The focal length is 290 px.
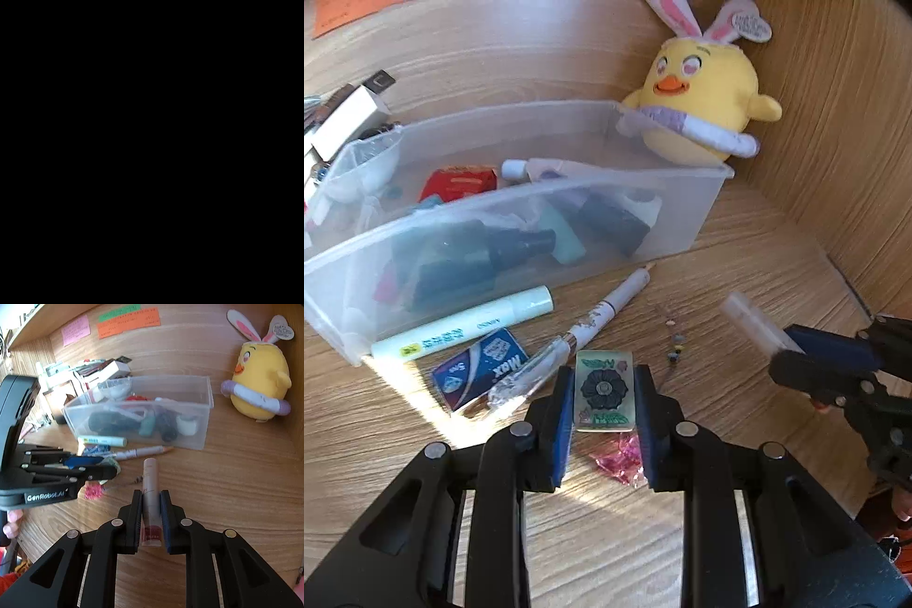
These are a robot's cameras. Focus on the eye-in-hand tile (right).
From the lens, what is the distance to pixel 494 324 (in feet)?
0.461

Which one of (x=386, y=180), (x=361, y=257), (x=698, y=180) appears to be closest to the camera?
(x=361, y=257)

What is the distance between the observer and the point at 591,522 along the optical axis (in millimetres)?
98

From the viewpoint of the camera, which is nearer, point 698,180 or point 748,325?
point 748,325

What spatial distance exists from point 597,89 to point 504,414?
384 millimetres

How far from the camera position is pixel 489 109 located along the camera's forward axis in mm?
185

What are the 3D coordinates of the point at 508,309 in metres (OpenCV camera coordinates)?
(-0.051, 0.003, 0.143)

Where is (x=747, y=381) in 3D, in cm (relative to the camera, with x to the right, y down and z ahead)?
(8.3, 4.6, 15.3)

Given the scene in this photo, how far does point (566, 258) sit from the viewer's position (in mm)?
158

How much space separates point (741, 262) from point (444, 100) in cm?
35.5

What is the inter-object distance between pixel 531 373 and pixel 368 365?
0.332 feet

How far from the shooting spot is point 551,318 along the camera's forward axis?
0.528ft

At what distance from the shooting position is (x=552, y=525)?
95 mm

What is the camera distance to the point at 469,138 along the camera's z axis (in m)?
0.195

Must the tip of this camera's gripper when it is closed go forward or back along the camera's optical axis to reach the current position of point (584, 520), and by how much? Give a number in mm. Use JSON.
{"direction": "back", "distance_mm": 32}

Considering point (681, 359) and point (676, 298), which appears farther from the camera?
point (676, 298)

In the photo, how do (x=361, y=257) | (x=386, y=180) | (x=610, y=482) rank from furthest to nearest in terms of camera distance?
1. (x=386, y=180)
2. (x=610, y=482)
3. (x=361, y=257)

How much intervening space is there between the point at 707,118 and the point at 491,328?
0.908 ft

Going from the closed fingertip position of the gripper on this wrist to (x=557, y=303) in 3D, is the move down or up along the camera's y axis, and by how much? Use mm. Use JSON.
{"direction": "up", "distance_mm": 36}

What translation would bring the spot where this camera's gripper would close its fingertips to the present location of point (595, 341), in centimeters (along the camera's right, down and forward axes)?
(-0.6, -1.4, 2.6)

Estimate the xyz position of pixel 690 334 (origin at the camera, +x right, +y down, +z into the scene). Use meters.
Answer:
(0.049, 0.019, 0.169)

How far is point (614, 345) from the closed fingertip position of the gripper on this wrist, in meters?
0.028

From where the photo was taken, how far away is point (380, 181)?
17.5cm

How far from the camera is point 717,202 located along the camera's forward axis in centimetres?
28.1

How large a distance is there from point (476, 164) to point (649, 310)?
0.652 feet

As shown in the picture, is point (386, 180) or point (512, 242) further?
point (386, 180)

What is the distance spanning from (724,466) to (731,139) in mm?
283
